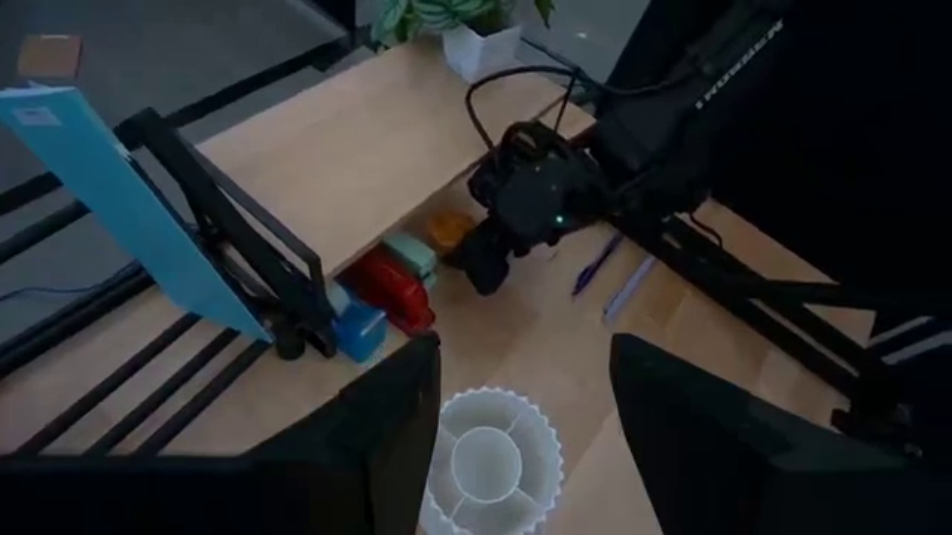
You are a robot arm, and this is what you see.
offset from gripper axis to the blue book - 28 cm left and 5 cm up
